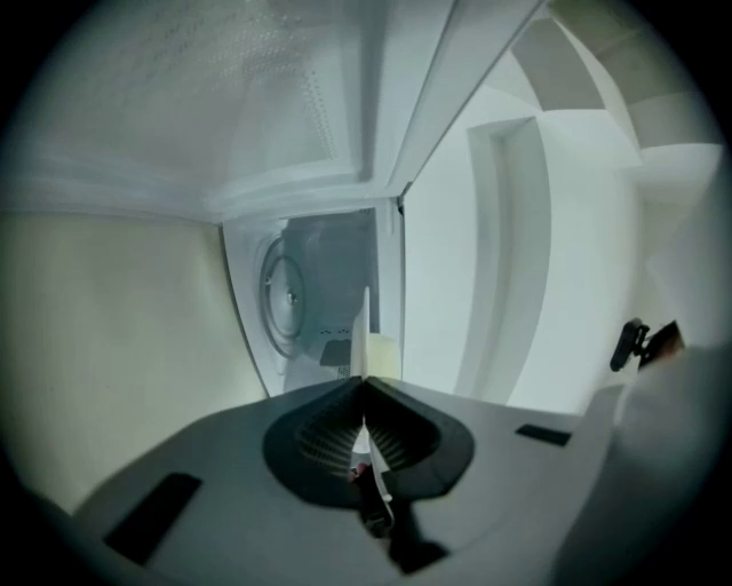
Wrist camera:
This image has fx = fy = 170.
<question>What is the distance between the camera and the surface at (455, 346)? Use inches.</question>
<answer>22.6 inches.</answer>
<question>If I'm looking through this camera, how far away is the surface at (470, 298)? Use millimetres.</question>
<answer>523 millimetres.</answer>
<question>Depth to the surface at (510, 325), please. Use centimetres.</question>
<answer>49.9 centimetres.</answer>
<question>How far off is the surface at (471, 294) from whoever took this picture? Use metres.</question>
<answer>0.520 metres.</answer>
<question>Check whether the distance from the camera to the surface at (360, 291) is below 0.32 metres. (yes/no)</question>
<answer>No.</answer>
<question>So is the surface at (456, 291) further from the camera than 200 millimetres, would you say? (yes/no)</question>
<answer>Yes.</answer>
